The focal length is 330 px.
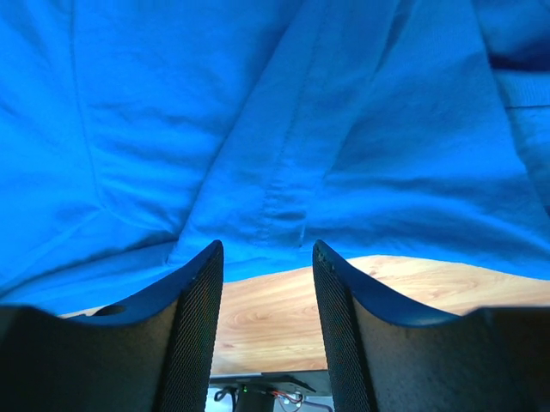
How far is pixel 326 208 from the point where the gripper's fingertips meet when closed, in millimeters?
36

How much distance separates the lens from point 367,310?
7.5 cm

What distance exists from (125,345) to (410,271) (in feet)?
0.688

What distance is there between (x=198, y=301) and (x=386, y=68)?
0.095 meters

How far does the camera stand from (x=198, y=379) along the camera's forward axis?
3.84 inches

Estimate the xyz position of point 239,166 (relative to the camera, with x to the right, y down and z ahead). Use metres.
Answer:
(-0.014, -0.017, 0.145)

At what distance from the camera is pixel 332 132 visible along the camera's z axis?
4.97 inches

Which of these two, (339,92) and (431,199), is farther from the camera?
(431,199)

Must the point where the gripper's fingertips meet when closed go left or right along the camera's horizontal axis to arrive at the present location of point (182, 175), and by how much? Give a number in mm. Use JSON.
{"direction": "left", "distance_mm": 44}

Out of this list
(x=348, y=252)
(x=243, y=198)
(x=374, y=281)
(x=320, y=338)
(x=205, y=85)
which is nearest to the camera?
(x=374, y=281)

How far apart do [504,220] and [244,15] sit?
0.428 feet

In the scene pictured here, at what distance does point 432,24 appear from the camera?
9.6 centimetres

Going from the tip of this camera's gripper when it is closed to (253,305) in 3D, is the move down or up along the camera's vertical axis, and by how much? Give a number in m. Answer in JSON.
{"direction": "down", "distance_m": 0.074}

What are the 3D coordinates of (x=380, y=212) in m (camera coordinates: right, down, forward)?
(0.052, 0.004, 0.158)

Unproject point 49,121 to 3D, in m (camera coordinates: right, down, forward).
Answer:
(-0.105, -0.039, 0.155)

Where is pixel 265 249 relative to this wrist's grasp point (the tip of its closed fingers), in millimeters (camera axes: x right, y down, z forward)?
(-2, 4, 32)

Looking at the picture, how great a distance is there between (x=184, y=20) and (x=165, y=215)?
11.7 centimetres

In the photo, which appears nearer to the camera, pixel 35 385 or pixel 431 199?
pixel 35 385

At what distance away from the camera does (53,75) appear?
135mm

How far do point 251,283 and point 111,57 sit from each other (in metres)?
0.198

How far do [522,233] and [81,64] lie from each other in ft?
0.629

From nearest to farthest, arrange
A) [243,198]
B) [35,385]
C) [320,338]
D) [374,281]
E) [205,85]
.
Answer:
[35,385] < [374,281] < [205,85] < [243,198] < [320,338]

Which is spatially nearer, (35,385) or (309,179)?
(35,385)

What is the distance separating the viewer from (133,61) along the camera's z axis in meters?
0.123

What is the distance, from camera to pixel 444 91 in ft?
0.362

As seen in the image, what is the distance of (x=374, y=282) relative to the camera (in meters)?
0.097

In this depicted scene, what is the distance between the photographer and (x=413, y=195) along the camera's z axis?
14.4 centimetres
